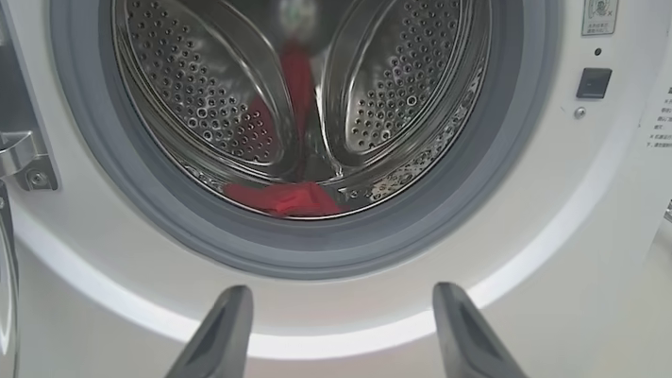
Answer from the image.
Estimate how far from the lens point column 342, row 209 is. approx. 41.1 cm
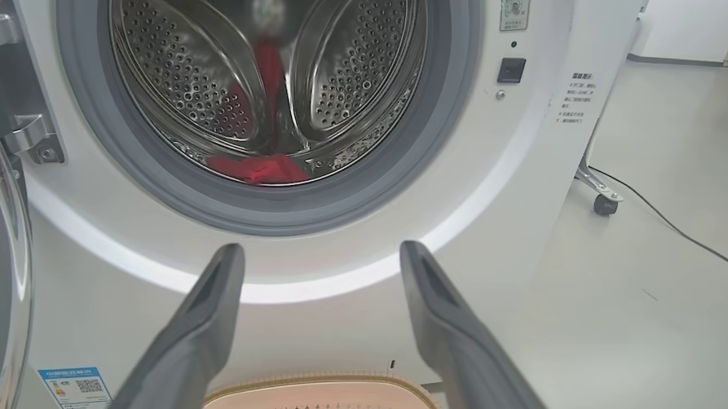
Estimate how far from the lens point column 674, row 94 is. approx. 230.7 cm
